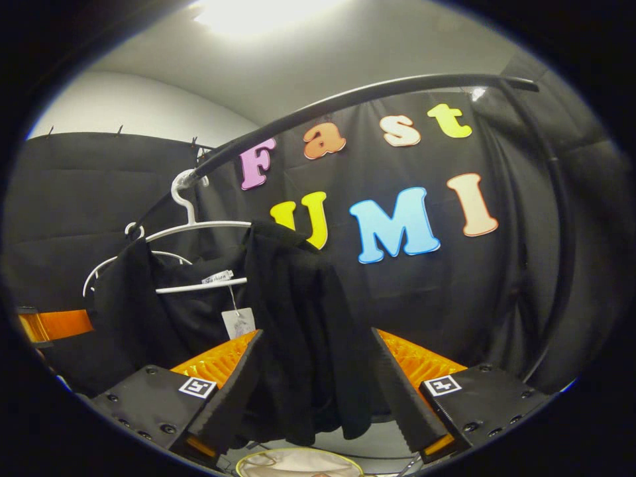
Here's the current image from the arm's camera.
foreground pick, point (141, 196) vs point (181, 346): point (181, 346)
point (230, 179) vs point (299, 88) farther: point (299, 88)
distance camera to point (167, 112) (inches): 68.3
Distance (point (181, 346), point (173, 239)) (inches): 41.7
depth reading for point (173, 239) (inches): 42.2
